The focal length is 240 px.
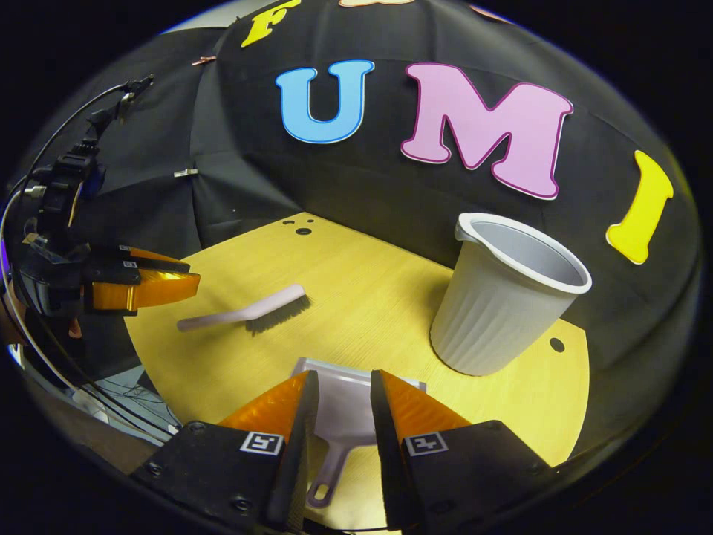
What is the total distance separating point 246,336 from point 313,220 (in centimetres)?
58.2

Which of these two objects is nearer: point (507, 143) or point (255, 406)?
point (255, 406)

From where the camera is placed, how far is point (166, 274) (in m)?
0.203

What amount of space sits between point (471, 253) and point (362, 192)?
1.354ft

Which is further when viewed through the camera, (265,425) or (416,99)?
(416,99)

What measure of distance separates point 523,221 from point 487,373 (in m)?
0.340

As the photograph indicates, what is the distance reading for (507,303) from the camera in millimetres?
230

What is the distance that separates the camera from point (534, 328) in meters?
0.222

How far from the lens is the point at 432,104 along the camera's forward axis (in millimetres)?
345

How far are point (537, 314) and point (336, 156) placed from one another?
1.910ft

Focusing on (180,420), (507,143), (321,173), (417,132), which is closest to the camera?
(180,420)

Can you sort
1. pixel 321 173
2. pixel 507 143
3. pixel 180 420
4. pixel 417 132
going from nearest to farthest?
pixel 180 420, pixel 507 143, pixel 417 132, pixel 321 173

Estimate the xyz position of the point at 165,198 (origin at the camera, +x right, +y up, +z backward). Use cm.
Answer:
(-64.6, 27.8, -58.8)

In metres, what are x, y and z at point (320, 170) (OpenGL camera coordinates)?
(-0.098, 0.312, -0.621)

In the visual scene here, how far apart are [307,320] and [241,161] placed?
0.678 m

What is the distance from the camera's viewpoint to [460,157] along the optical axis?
393mm

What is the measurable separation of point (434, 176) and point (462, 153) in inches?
3.61

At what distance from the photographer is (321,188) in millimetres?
667

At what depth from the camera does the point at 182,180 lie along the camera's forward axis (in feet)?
1.997

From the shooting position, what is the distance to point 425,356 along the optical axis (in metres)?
0.363

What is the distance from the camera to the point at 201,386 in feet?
0.811

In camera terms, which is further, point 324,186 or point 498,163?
point 324,186

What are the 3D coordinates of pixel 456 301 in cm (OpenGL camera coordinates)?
(14.0, -5.2, -30.9)
